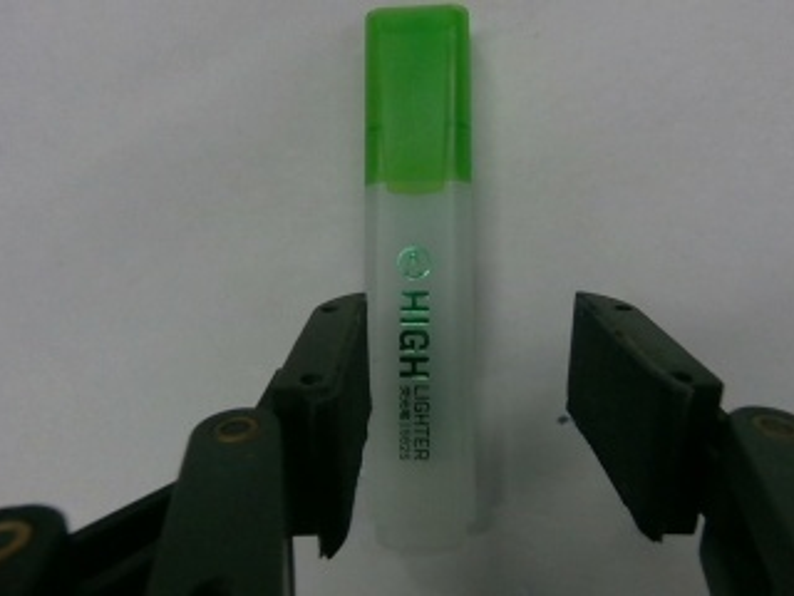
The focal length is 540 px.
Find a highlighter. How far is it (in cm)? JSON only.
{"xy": [418, 286], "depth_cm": 12.3}
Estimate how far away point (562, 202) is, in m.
0.132
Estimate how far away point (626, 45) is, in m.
0.130
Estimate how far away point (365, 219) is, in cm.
12.8
